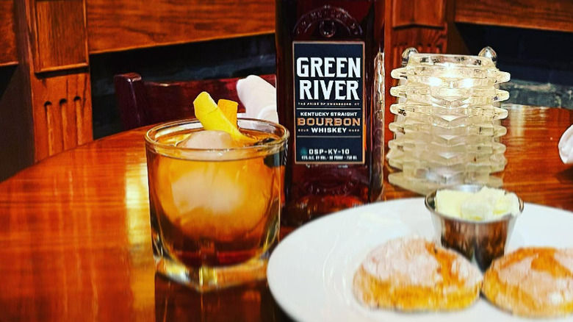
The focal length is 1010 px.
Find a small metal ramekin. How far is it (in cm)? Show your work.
Location: (472, 231)
Edge pixels: (426, 207), (506, 246)
Apparent size = √((506 - 426)² + (246 - 207)²) = 89 px
Actual size ≈ 5.5 cm
Distance from the camera = focal length × actual size / apparent size = 1010 × 5.5 / 89 = 62.4 cm
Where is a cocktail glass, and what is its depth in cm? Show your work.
Location: (214, 203)
Edge pixels: (204, 290), (239, 119)
Apparent size = √((239 - 204)² + (290 - 119)²) = 175 px
Actual size ≈ 10.7 cm
Distance from the camera = focal length × actual size / apparent size = 1010 × 10.7 / 175 = 61.8 cm
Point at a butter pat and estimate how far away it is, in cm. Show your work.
Location: (477, 204)
Edge pixels: (435, 203), (519, 204)
Apparent size = √((519 - 435)² + (204 - 203)²) = 84 px
Actual size ≈ 5.2 cm
Distance from the camera = focal length × actual size / apparent size = 1010 × 5.2 / 84 = 62.5 cm
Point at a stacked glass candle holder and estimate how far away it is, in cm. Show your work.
Location: (447, 121)
Edge pixels: (434, 189), (459, 55)
Apparent size = √((459 - 434)² + (189 - 55)²) = 136 px
Actual size ≈ 11.4 cm
Distance from the camera = focal length × actual size / apparent size = 1010 × 11.4 / 136 = 84.7 cm
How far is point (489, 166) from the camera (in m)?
0.852
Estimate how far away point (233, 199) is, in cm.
61.6
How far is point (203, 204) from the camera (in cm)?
61.3
